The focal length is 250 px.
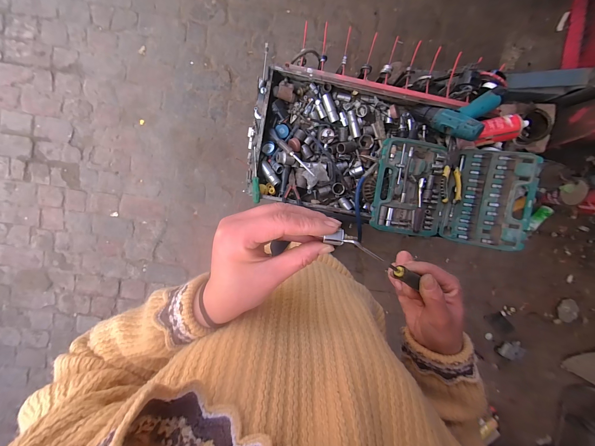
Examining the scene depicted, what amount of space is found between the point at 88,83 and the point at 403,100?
5.053 feet

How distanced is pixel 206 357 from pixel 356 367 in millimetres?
130

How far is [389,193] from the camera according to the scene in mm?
668

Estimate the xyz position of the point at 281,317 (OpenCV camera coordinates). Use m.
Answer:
(-0.016, 0.098, 0.260)

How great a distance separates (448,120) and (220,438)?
0.73 m

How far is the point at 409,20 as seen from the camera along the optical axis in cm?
123.3

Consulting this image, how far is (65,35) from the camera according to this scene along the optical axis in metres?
1.26

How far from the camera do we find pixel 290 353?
0.23 metres

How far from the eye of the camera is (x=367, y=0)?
1.23 meters

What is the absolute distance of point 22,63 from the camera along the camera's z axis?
128.4cm

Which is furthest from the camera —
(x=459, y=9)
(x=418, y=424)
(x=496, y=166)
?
(x=459, y=9)

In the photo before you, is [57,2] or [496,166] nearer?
[496,166]

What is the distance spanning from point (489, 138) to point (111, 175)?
1.66 m

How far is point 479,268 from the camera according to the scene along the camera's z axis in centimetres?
146.1

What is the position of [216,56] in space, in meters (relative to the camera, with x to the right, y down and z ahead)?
(-0.412, -0.850, 1.276)

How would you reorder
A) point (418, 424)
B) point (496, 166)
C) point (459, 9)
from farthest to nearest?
point (459, 9) → point (496, 166) → point (418, 424)

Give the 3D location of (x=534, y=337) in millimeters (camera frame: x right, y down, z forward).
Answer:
(1490, 724, 1577)

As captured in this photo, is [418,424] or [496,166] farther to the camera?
[496,166]

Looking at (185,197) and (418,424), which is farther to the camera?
(185,197)

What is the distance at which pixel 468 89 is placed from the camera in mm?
671

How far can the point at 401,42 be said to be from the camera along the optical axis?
4.153ft

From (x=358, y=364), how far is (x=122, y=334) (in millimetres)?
235

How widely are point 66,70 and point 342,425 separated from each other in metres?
1.88
